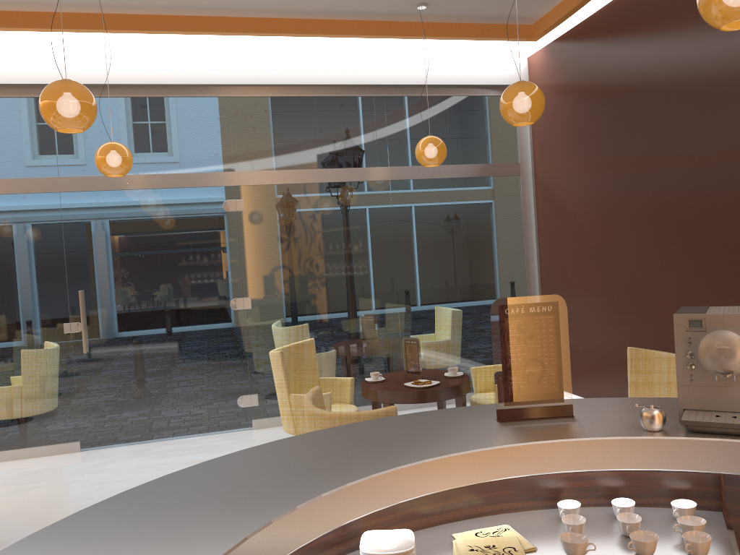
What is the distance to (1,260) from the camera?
5987 mm

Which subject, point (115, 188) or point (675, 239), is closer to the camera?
point (675, 239)

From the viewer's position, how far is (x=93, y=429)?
20.4 ft

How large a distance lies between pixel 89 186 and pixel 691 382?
5.70 metres

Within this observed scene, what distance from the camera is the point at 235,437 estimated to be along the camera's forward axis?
6320mm

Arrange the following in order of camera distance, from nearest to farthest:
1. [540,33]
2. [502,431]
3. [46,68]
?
[502,431] < [46,68] < [540,33]

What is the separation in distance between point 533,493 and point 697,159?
3.59 meters

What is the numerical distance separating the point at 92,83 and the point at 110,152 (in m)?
1.31

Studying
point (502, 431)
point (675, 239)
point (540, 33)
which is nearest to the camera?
point (502, 431)

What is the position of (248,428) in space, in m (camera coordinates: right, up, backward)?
(-1.24, -1.55, -6.57)

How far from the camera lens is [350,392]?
17.7 feet

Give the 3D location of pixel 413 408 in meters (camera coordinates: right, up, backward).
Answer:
(0.48, -1.43, -6.99)

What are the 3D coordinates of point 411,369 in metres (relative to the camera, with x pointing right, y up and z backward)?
(0.34, -0.75, -5.20)

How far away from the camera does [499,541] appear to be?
186 cm

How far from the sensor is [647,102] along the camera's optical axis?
526cm

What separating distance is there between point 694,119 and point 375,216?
3.21m

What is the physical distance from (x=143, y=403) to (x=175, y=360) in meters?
0.51

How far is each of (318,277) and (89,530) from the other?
529 cm

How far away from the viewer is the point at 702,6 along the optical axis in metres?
2.54

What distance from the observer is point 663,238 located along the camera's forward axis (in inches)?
205

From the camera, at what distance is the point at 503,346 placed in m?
2.15

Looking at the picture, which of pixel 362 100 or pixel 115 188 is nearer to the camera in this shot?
pixel 115 188
